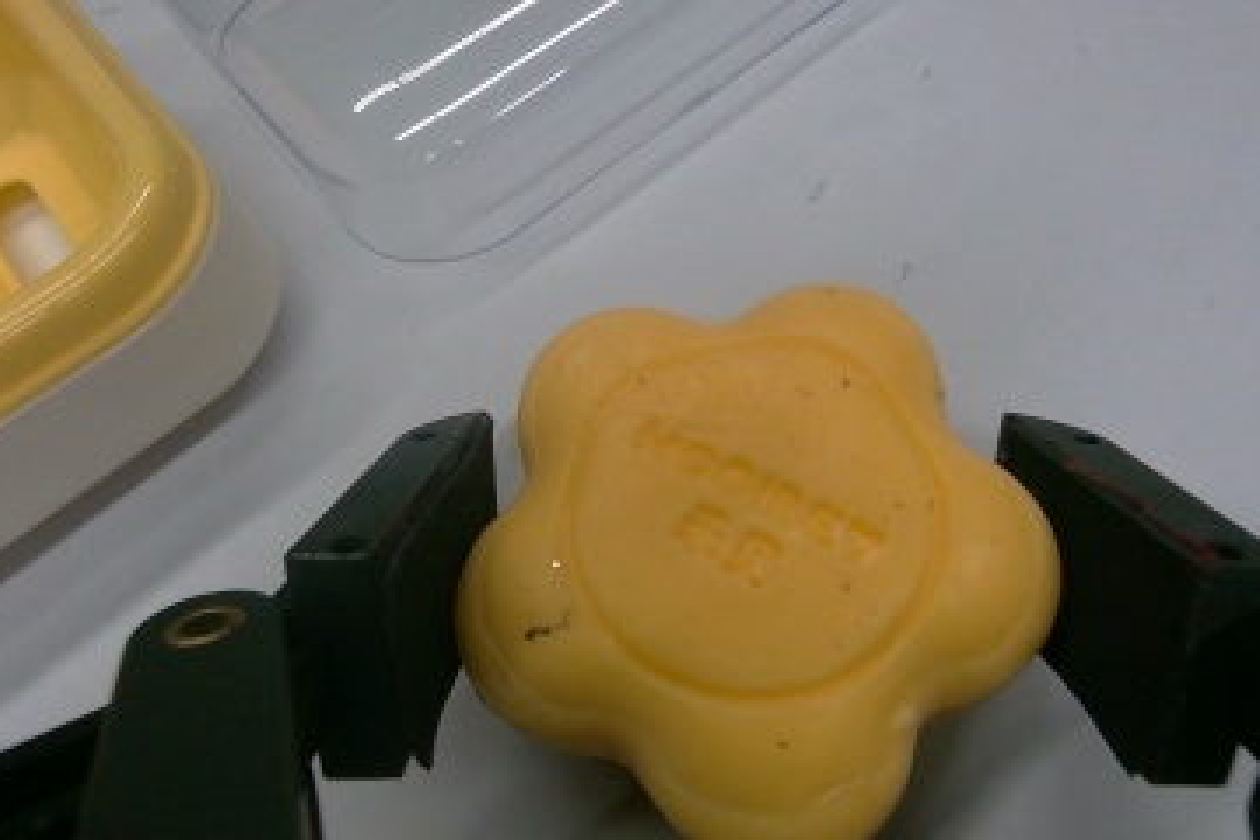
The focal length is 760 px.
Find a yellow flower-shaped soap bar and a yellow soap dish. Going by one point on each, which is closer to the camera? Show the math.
Yellow flower-shaped soap bar: pixel (764, 572), depth ≈ 6.5 cm
Yellow soap dish: pixel (99, 271), depth ≈ 9.3 cm
Compare the depths: 6.5 < 9.3
Answer: yellow flower-shaped soap bar
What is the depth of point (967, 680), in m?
0.065
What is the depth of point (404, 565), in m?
0.067
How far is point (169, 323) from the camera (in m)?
0.100
